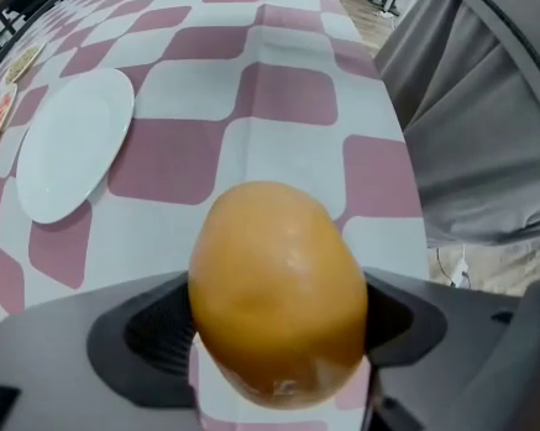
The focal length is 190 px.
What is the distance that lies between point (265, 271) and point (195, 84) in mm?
155

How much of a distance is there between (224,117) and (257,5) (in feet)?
0.661

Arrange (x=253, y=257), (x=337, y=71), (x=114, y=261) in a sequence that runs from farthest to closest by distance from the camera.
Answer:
(x=337, y=71)
(x=114, y=261)
(x=253, y=257)

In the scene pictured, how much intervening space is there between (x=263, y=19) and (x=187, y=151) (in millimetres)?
193

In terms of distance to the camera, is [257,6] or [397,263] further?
[257,6]

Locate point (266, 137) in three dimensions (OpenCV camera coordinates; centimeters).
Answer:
(-0.3, -5.5, 12.4)

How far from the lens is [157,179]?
0.379 ft

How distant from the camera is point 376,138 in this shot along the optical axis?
0.427 feet

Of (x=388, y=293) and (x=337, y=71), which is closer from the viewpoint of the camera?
(x=388, y=293)

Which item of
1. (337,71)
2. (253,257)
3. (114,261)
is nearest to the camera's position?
(253,257)

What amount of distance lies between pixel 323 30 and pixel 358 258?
0.247m

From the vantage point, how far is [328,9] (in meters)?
0.157

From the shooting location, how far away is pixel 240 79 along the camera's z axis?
13.0cm

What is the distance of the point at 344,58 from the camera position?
14.2 centimetres

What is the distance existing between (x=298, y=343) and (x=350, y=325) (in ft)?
0.083

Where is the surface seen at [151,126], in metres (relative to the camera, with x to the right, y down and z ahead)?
(-0.094, -0.066, 0.120)

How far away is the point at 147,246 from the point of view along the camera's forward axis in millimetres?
110

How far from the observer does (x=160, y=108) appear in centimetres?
12.2

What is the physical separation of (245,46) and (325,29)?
4.28 inches

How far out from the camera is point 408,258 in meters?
0.119

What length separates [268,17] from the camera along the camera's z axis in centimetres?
14.6

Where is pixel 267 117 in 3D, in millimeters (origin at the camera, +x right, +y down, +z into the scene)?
(-2, -73, 126)
